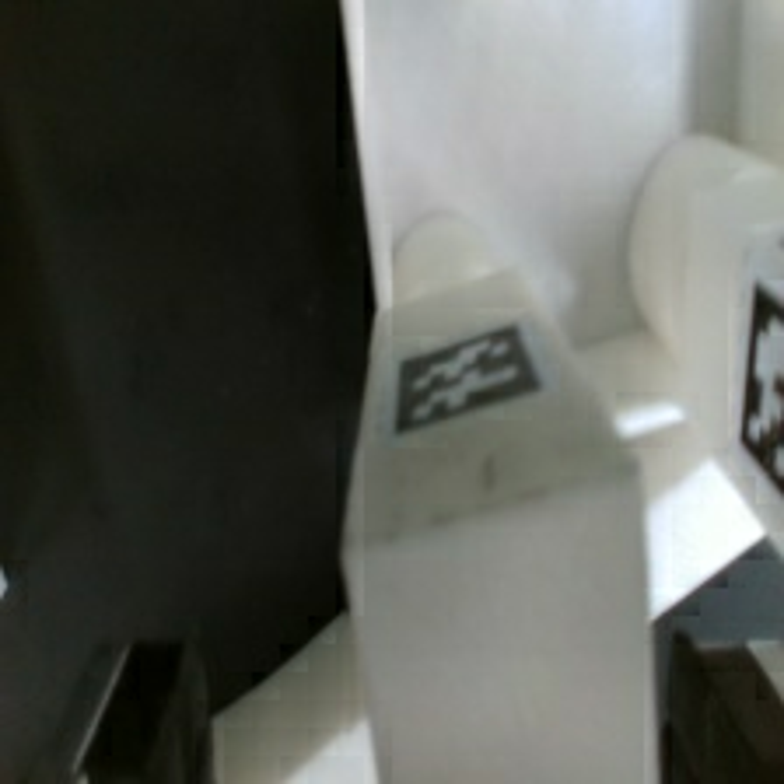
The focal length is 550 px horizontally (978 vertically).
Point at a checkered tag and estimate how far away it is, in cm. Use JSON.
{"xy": [495, 365], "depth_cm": 8.6}
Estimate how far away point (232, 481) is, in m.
0.16
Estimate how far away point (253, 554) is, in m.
0.16
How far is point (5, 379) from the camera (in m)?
0.15
